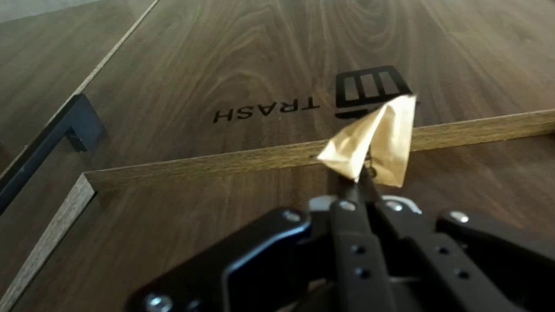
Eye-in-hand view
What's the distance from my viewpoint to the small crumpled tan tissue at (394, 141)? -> 152 mm
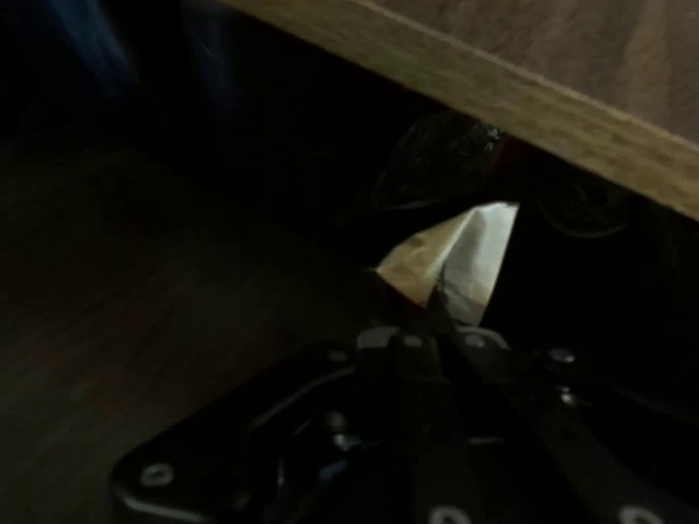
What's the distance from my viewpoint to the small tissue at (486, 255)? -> 152 mm
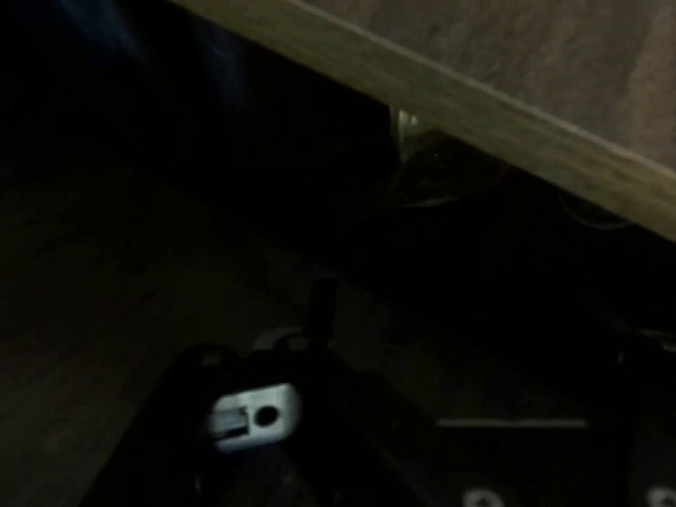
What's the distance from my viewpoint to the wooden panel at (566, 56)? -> 102 mm
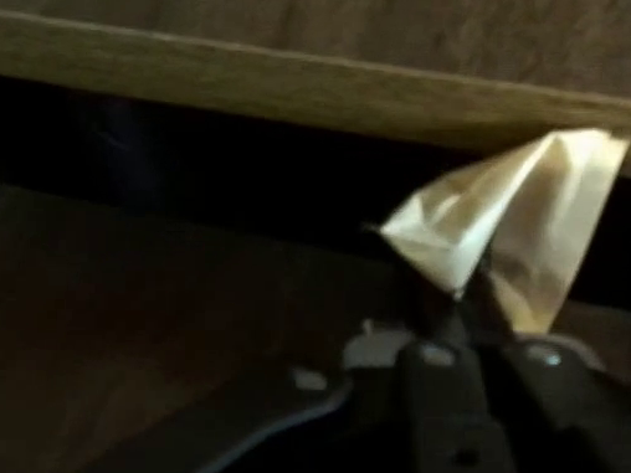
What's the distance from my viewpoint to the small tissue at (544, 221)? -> 148 mm
